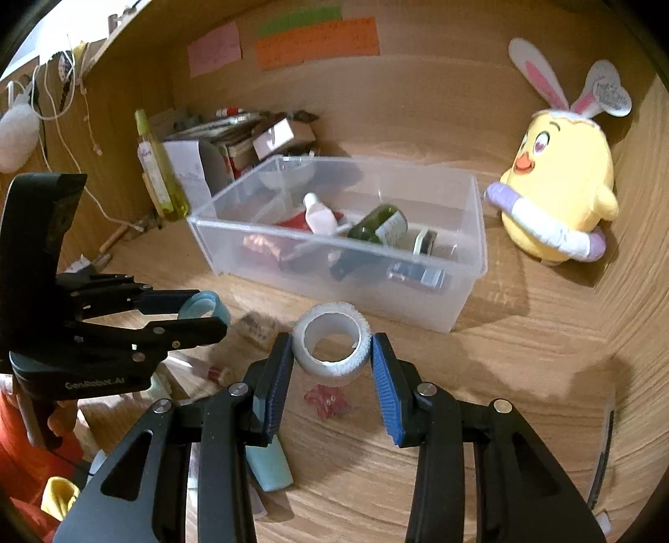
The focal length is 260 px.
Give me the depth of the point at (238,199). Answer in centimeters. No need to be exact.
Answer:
I'd estimate 28 cm.
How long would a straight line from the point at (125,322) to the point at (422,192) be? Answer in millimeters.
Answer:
Estimated: 389 mm.
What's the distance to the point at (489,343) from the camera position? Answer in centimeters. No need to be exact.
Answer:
Maybe 18 cm.
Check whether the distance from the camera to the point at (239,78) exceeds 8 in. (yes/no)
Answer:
Yes.
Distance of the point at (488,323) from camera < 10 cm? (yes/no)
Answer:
No.
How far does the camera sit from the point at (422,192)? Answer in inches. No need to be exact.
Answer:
11 in.
